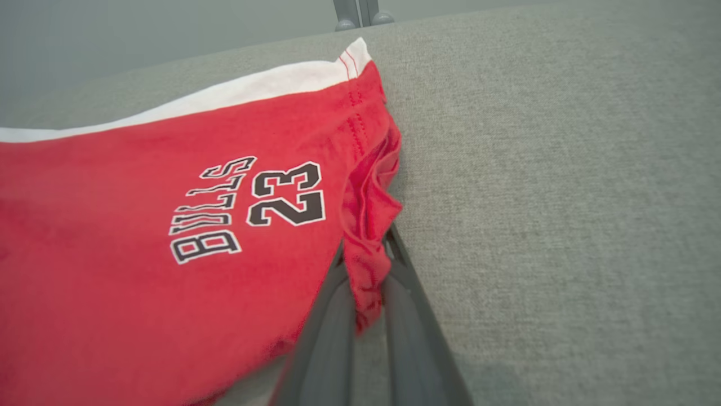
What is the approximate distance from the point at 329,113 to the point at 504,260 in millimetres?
111

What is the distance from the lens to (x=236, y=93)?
0.577 ft

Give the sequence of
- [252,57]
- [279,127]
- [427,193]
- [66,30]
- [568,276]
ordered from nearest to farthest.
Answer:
1. [568,276]
2. [427,193]
3. [279,127]
4. [252,57]
5. [66,30]

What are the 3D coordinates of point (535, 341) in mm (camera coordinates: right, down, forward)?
(58, 46, 90)

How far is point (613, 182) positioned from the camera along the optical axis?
4.47 inches

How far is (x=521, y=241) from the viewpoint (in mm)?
107

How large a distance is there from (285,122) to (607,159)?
0.158m

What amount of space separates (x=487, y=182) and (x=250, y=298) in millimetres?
109

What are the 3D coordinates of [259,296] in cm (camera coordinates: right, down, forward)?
(-3.8, 3.5, 10.3)

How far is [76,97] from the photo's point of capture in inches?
9.88

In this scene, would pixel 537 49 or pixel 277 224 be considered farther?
pixel 537 49

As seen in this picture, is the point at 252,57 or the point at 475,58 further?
the point at 252,57

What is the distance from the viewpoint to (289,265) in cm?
10.7

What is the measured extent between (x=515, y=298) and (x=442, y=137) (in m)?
0.080

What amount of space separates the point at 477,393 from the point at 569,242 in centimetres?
6.4

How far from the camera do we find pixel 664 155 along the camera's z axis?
11.7cm

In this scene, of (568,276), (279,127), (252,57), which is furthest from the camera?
(252,57)

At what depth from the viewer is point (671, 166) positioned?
0.373ft

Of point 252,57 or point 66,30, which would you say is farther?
point 66,30

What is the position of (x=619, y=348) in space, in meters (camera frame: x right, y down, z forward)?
(0.083, 0.047, 0.085)

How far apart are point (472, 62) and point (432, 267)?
0.137m

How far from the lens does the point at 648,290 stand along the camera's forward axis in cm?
9.2

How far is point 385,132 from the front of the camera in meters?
0.128
